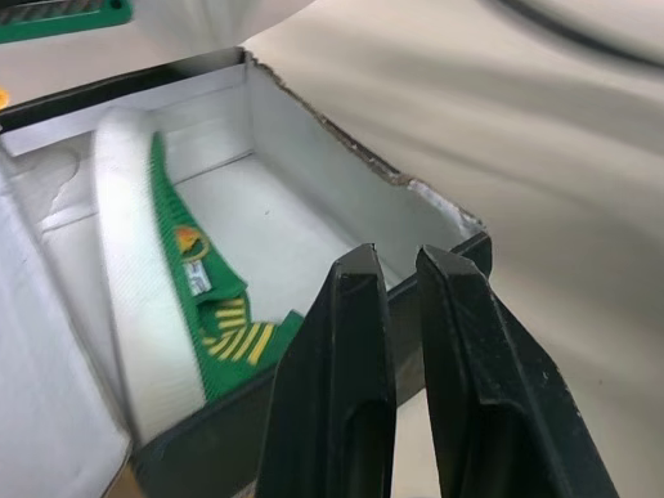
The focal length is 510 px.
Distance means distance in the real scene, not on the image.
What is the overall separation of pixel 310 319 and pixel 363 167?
14.1 cm

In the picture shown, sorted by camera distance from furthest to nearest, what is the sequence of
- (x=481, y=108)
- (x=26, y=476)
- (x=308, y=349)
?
(x=481, y=108) → (x=26, y=476) → (x=308, y=349)

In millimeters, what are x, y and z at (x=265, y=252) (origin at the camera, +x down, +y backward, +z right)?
(2, -244, -31)

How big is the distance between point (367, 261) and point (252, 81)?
19.7 centimetres

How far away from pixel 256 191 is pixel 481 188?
12.6 cm

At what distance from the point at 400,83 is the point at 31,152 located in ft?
0.804

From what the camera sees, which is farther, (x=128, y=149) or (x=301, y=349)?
(x=128, y=149)

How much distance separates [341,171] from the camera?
0.225m

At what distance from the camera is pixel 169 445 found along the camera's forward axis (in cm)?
10.7

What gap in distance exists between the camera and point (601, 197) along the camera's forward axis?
0.930 ft

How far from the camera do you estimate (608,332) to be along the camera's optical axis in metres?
0.219

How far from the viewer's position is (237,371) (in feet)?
0.562

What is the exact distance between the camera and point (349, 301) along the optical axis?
0.074m

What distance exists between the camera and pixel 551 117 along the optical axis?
1.120 feet

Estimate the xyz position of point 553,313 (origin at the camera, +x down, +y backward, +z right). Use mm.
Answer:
(29, -225, 100)

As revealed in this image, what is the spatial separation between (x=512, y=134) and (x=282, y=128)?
162 millimetres

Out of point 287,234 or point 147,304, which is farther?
point 287,234

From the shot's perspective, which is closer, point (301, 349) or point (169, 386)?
point (301, 349)

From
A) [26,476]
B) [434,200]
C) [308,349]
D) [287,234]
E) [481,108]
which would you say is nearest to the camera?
[308,349]

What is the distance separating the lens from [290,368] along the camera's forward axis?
69 mm

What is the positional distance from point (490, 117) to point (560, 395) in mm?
308

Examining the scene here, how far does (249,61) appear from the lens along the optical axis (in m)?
0.254

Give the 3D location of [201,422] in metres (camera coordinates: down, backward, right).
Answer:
(0.038, -0.112, -0.028)
